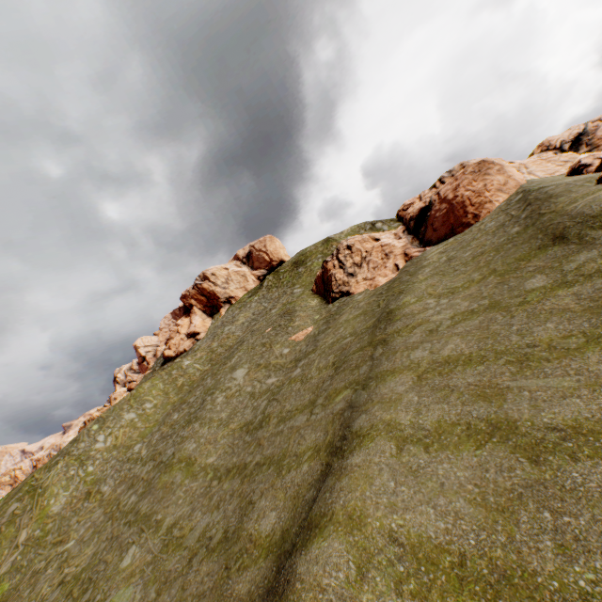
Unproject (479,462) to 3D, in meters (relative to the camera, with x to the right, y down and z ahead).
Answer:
(4.18, 3.78, 7.06)

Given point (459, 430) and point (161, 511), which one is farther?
point (161, 511)

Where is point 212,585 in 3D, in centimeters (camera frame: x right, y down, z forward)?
(-278, 890, 941)

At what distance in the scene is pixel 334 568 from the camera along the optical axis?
615cm

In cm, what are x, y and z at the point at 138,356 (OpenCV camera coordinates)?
(-3891, 1342, 7219)

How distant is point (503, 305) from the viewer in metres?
12.0

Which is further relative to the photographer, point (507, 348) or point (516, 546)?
point (507, 348)

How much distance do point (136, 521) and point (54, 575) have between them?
6.33 m

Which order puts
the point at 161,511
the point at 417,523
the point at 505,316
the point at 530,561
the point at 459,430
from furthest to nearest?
the point at 161,511, the point at 505,316, the point at 459,430, the point at 417,523, the point at 530,561

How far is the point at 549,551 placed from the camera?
5.04 m

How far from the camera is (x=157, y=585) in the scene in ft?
37.9

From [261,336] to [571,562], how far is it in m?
31.5

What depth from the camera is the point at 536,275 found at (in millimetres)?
12297

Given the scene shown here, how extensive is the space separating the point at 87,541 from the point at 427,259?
1194 inches

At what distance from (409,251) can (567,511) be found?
26.0m

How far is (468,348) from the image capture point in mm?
10945

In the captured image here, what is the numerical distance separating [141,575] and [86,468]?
60.6ft

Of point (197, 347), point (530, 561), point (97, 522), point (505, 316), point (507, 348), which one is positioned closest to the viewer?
point (530, 561)

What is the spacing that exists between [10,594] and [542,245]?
3490cm

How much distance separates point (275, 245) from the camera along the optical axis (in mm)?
68625

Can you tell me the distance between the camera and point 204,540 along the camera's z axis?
12055 mm

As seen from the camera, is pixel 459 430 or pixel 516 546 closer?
pixel 516 546

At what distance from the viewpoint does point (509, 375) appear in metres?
8.82
